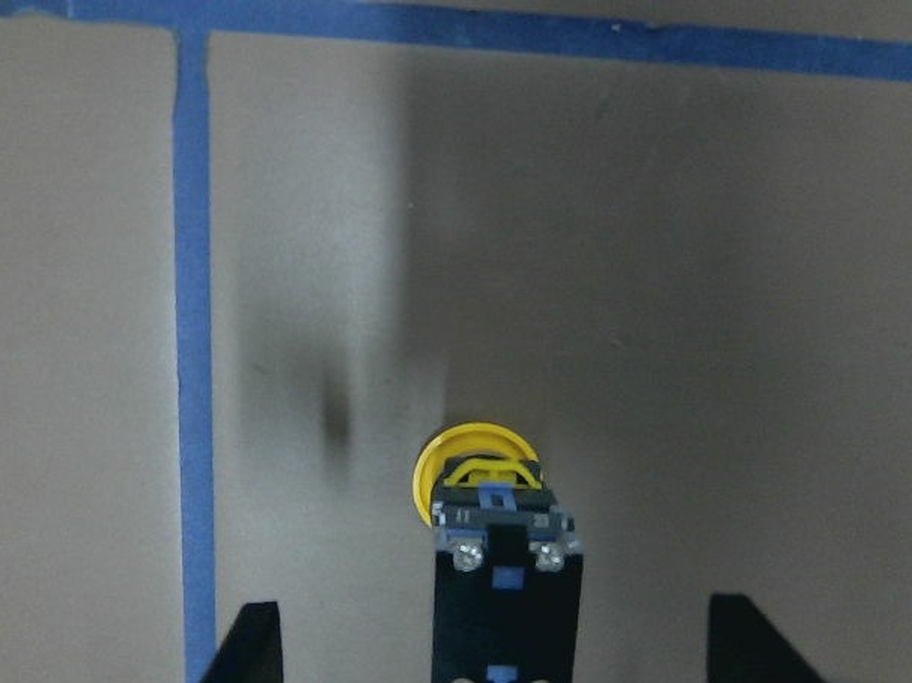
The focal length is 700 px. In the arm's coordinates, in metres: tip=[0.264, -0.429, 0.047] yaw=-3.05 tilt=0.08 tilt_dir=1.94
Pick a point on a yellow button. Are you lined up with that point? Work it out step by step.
Yellow button: pixel (477, 470)
Spot straight below the gripper: (488, 613)
Offset right in the image ~ 0.000 m
Offset up in the image ~ 0.024 m
Image right, in the arm's axes = (cos(yaw), sin(yaw)) = (cos(-3.05), sin(-3.05)) = (-0.996, -0.091)
Image up, in the arm's axes = (-sin(yaw), cos(yaw)) = (0.091, -0.996)
Move = offset right * image right + offset up * image up = 0.000 * (-0.996, -0.091) + 0.024 * (0.091, -0.996) = (0.002, -0.024) m
Target = tip + move = (0.264, -0.429) + (0.002, -0.024) = (0.266, -0.453) m
Length of the move = sqrt(0.002**2 + (-0.024)**2) = 0.024 m
Lined up (within 0.02 m)? 0.024 >= 0.02, so no
